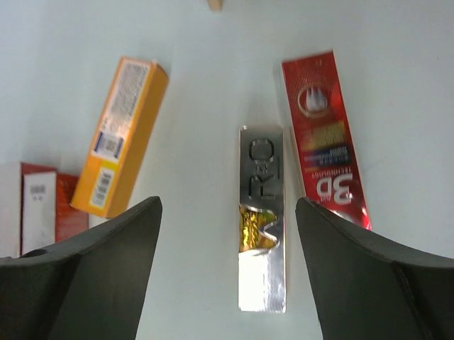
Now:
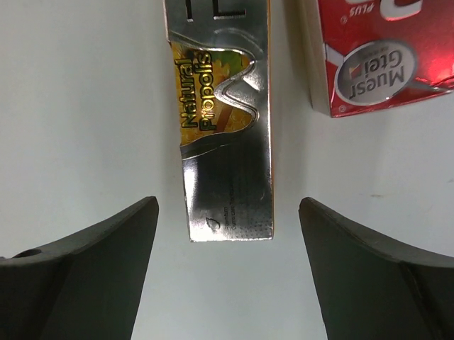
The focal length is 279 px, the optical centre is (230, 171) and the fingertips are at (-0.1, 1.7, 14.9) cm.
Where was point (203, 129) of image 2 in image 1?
[251, 246]
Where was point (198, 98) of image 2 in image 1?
[250, 231]
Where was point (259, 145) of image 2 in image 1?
[279, 257]
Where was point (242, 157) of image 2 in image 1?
[270, 262]
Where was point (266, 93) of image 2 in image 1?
[283, 232]
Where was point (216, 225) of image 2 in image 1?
[254, 300]
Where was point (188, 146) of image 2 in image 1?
[243, 254]
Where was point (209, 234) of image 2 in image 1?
[250, 306]
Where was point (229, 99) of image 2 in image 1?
[265, 233]
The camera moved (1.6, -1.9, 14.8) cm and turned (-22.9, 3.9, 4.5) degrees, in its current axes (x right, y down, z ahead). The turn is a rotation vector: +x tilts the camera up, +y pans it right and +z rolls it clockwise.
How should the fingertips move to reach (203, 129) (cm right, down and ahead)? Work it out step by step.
In image 1: (251, 246)
Lens distortion: small
With the camera's turn undone = (251, 246) rotated by (22.9, -3.9, -4.5) degrees = (233, 131)
Disparity in x = 233 - 203 = 30 px
Pixels from centre = 233 - 230 = 3 px
Depth = (focal length * move right - pixels from centre * move ahead) / disparity = (279 * 1.6 - 3 * 14.8) / 30 = (446.4 - 44.4) / 30 = 402 / 30 = 13.4 cm
Right of the camera = (x - centre x) * depth / focal length = (203 - 230) * 13.4 / 279 = -1.3 cm
Down from the camera = (y - centre y) * depth / focal length = (129 - 171) * 13.4 / 279 = -2.0 cm
Offset = (right, down, depth) - fingertips = (-1.3, -2.0, 13.4) - (-0.1, 1.7, 14.9) = (-1.2, -3.7, -1.5) cm
Between the fingers? no
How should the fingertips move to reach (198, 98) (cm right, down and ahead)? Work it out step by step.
In image 1: (250, 231)
Lens distortion: small
With the camera's turn undone = (250, 231) rotated by (22.9, -3.9, -4.5) degrees = (231, 117)
Disparity in x = 231 - 198 = 33 px
Pixels from centre = 231 - 230 = 1 px
Depth = (focal length * move right - pixels from centre * move ahead) / disparity = (279 * 1.6 - 1 * 14.8) / 33 = (446.4 - 14.8) / 33 = 431.6 / 33 = 13.1 cm
Right of the camera = (x - centre x) * depth / focal length = (198 - 230) * 13.1 / 279 = -1.5 cm
Down from the camera = (y - centre y) * depth / focal length = (98 - 171) * 13.1 / 279 = -3.4 cm
Offset = (right, down, depth) - fingertips = (-1.5, -3.4, 13.1) - (-0.1, 1.7, 14.9) = (-1.4, -5.1, -1.8) cm
Between the fingers? no
